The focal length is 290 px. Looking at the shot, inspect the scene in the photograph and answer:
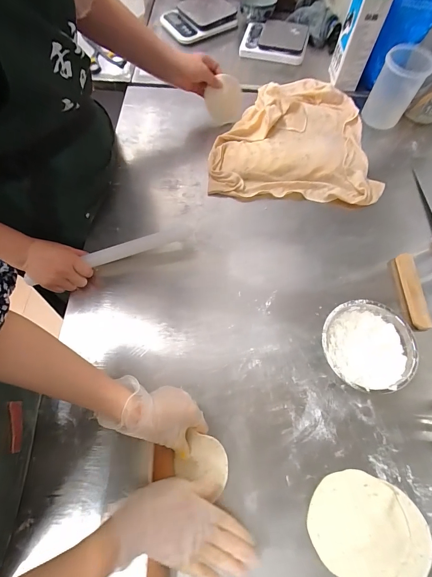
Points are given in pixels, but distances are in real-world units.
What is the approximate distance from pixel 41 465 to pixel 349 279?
62.5 centimetres

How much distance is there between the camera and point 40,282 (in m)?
0.53

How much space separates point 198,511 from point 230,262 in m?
0.40

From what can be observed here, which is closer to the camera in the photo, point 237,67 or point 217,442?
point 217,442

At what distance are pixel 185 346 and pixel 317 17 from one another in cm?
94.5

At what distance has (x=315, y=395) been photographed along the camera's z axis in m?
0.50

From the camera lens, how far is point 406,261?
1.852 ft

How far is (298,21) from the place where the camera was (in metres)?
0.83

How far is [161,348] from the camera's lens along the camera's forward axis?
20.83 inches

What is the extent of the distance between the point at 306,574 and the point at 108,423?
34.2 cm

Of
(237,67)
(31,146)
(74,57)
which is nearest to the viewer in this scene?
(74,57)

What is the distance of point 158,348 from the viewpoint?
52.9cm

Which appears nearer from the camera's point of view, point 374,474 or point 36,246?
point 374,474

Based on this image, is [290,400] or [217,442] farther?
[290,400]

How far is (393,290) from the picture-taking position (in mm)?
564

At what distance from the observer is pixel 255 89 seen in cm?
76.8

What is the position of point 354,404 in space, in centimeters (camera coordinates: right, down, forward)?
(23.0, 19.1, 48.9)

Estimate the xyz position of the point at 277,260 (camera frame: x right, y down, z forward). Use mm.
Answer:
(123, -56, 592)

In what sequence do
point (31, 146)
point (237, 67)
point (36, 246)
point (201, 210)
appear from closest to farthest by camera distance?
point (31, 146), point (36, 246), point (201, 210), point (237, 67)

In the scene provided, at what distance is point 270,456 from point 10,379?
1.240 feet

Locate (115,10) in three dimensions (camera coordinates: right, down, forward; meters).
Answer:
(-0.186, -0.514, 0.546)

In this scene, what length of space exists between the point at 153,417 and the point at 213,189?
0.48 m

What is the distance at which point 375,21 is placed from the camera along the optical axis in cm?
62.5
